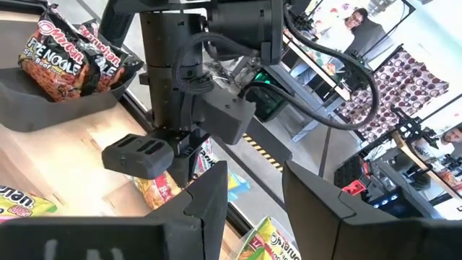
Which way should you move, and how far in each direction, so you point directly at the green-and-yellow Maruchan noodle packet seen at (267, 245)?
Needs 4.1 cm right and 24.1 cm down to point at the green-and-yellow Maruchan noodle packet seen at (267, 245).
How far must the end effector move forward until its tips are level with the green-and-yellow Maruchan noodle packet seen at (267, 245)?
Roughly 18.2 cm ahead of the tips.
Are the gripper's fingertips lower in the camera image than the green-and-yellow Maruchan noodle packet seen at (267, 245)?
No.
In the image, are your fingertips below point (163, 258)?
No.
